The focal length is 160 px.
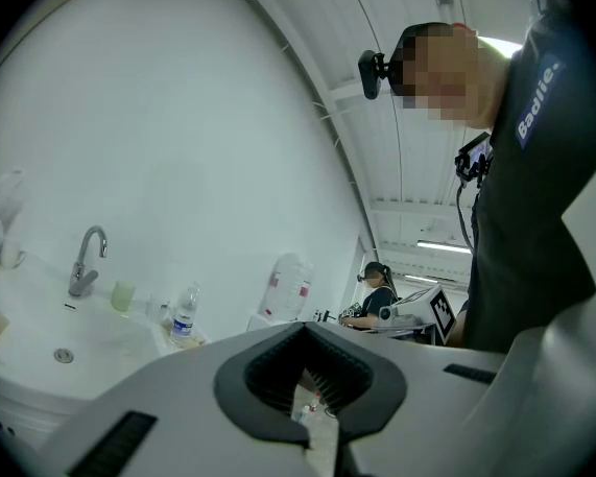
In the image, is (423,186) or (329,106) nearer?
(329,106)

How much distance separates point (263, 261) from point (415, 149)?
6.755 feet

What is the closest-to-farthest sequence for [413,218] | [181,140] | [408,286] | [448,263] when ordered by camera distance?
[181,140] < [413,218] < [448,263] < [408,286]

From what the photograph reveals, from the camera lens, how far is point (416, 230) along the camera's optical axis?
2793 millimetres

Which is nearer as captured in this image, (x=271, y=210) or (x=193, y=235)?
(x=193, y=235)

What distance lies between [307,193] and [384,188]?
1594mm

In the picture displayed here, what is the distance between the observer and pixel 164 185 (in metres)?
0.54

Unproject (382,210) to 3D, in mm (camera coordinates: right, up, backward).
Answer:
(1435, 492, -2466)

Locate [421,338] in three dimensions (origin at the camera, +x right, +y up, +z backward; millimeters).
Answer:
(148, -120, -138)

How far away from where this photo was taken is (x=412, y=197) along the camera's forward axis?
2137mm

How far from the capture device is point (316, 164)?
1441 millimetres

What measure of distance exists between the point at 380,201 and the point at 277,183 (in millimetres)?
2165

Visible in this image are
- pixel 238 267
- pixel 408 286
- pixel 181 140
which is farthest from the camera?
pixel 408 286

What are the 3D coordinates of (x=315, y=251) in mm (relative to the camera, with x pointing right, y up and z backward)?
(178, -126, -1563)

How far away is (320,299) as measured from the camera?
1.77m

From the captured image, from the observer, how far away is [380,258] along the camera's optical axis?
446.3 centimetres

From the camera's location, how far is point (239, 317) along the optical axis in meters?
0.89

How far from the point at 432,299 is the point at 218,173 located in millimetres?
912

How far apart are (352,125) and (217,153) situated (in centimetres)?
158.3

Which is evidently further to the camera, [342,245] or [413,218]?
[413,218]

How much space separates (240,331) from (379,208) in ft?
8.68

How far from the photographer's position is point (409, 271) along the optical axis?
4197 millimetres

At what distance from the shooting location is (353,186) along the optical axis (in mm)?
2326
